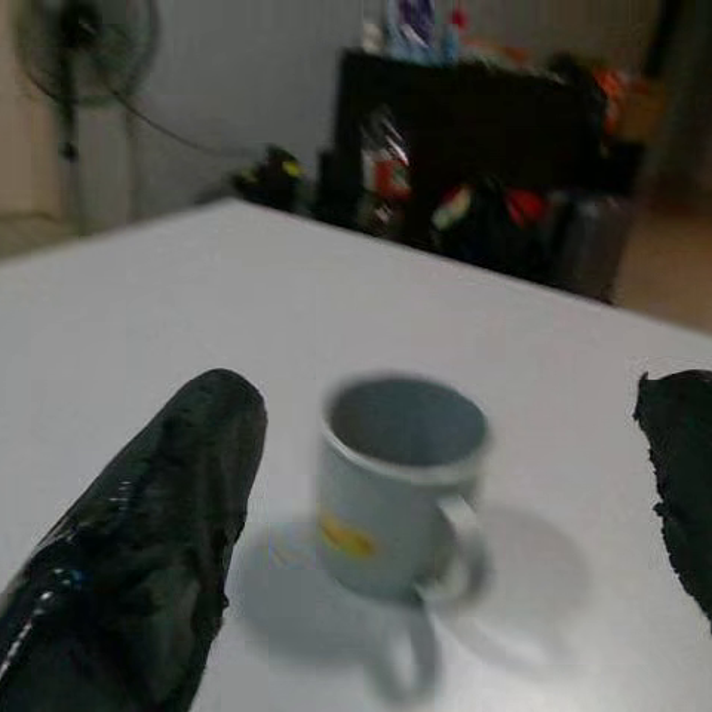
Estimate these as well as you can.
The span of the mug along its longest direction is 0.10 m.
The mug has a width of 0.07 m.
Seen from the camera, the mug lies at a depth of 0.30 m.
